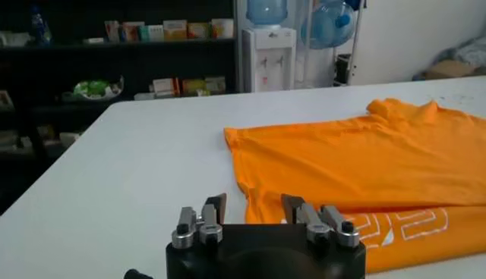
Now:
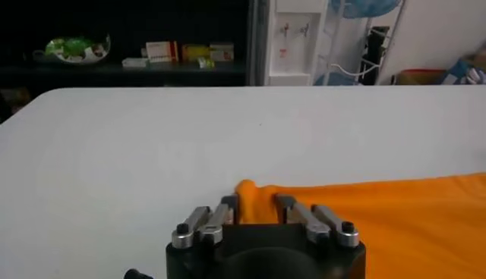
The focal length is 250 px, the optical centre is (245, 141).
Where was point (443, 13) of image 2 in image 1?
[393, 40]
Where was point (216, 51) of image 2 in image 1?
[211, 83]
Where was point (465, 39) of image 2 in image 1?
[416, 59]
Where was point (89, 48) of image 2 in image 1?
[108, 87]
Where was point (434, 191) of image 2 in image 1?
[321, 127]
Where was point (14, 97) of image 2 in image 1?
[44, 133]
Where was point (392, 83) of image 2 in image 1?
hidden
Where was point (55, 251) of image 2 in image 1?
[149, 153]
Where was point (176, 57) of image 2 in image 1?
[178, 90]
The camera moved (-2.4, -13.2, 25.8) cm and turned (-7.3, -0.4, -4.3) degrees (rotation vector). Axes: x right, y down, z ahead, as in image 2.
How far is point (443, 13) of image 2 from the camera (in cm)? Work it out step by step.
Match in image 1: (393, 40)
Lens distortion: small
With the camera's turn undone = (393, 40) rotated by (7.3, 0.4, 4.3) degrees = (413, 13)
Parallax in x = 413 − 443 = -30 px
Pixels from centre = 413 − 245 = 168 px
Depth = (focal length × move right − pixels from centre × move ahead) / parallax = (250 × (-2.4) − 168 × 25.8) / (-30) = (-600 − 4334.4) / (-30) = -4934.4 / (-30) = 164.5 cm
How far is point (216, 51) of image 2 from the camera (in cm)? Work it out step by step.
Match in image 1: (211, 83)
Lens distortion: small
With the camera's turn undone = (211, 83) rotated by (7.3, 0.4, 4.3) degrees = (217, 46)
Parallax in y = 46 − 51 = -5 px, too small to triangulate
Estimated depth ≈ 154.0 cm
